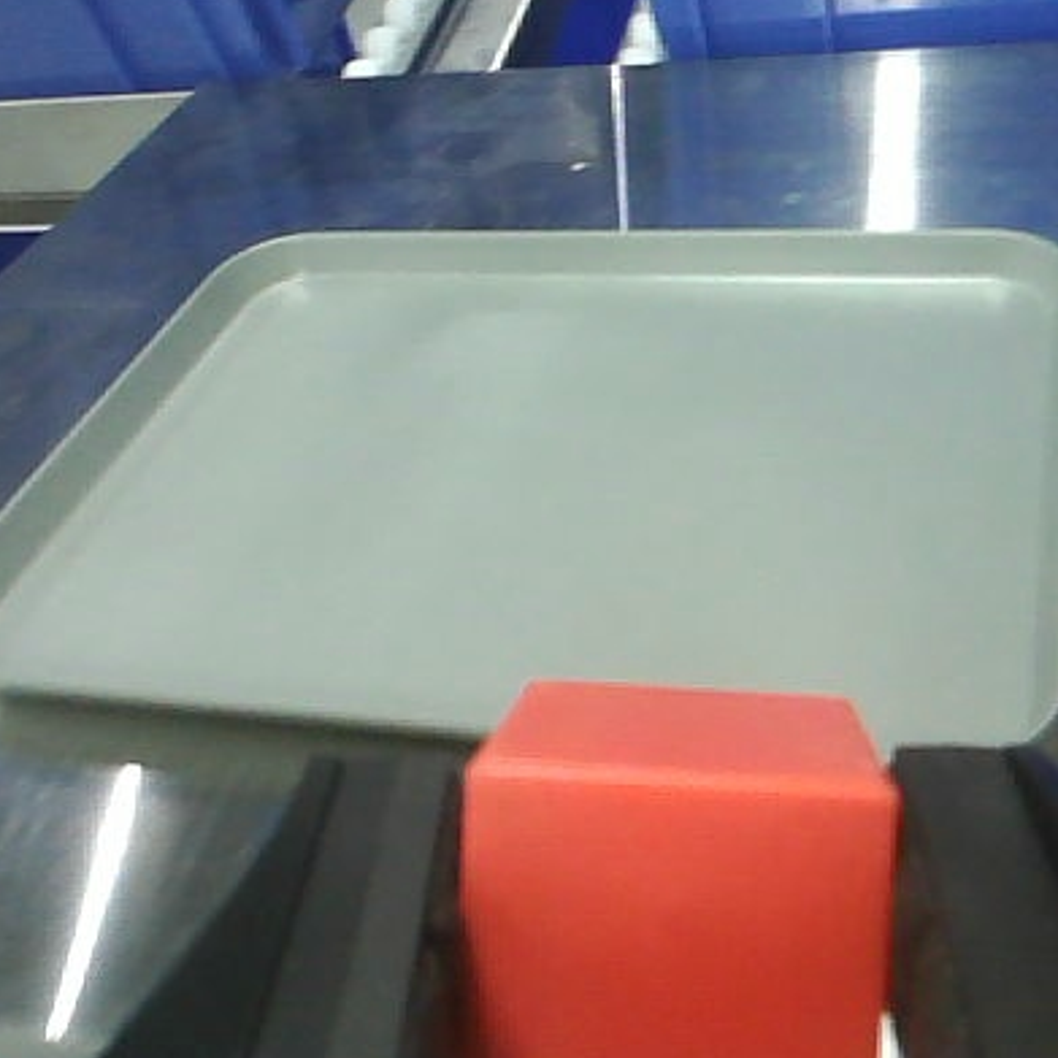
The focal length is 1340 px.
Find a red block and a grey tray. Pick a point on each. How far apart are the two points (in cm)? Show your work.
Red block: pixel (680, 851), depth ≈ 9.8 cm
Grey tray: pixel (409, 477), depth ≈ 45.3 cm
Difference in the image plane ≈ 9.2 cm
Depth difference = 45.3 - 9.8 = 35.5 cm
Distance = √(difference in the image plane² + depth difference²) = √(9.2² + 35.5²) = 36.7 cm
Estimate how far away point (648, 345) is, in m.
0.483
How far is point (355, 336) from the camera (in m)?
0.521
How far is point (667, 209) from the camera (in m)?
0.558
